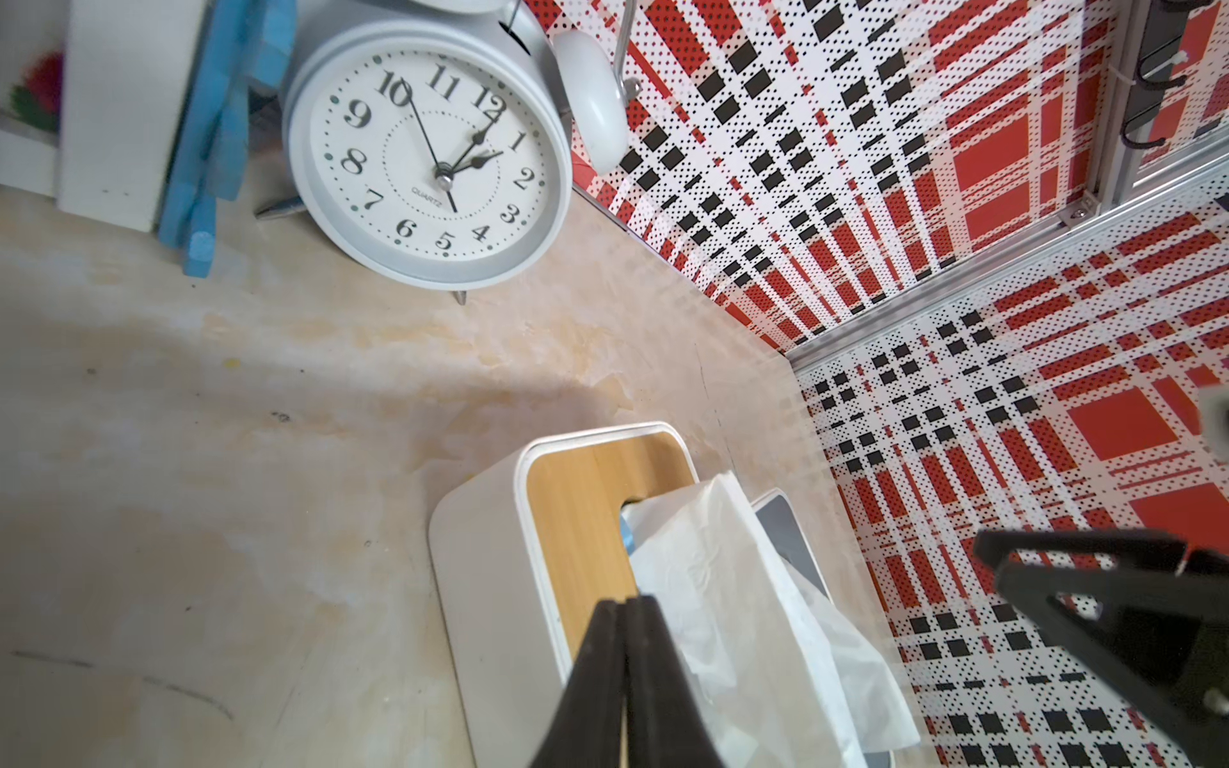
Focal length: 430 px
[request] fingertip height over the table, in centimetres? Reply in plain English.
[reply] The fingertips are 10.5 centimetres off the table.
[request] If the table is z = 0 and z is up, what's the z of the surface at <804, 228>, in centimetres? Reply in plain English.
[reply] The surface at <804, 228> is 13.1 centimetres above the table.
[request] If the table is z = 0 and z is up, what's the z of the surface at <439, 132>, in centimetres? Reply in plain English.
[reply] Relative to the table, the height of the surface at <439, 132> is 7.7 centimetres.
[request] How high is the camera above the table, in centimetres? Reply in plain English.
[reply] The lens's height over the table is 17.7 centimetres.
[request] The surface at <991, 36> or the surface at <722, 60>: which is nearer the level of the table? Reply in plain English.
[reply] The one that's lower is the surface at <722, 60>.
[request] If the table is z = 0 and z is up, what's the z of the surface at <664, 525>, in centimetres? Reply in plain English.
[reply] Relative to the table, the height of the surface at <664, 525> is 7.1 centimetres.
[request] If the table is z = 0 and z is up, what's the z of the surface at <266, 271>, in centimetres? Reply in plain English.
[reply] The surface at <266, 271> is 0.0 centimetres above the table.
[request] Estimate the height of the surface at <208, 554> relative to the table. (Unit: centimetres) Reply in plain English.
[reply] Measured up from the table, the surface at <208, 554> is at 0.0 centimetres.
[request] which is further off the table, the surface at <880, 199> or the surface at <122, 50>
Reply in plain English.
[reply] The one that's higher is the surface at <880, 199>.
